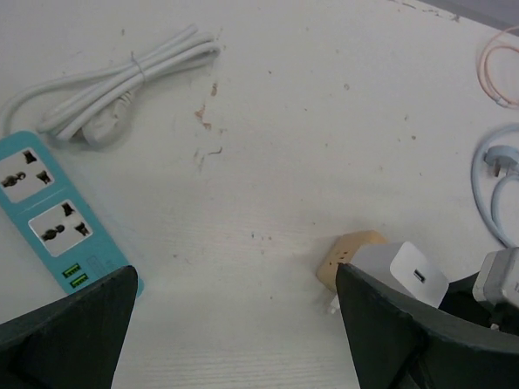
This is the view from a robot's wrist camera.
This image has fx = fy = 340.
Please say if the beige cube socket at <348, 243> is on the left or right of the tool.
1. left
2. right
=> 2
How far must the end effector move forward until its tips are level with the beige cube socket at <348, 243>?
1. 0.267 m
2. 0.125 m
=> 2
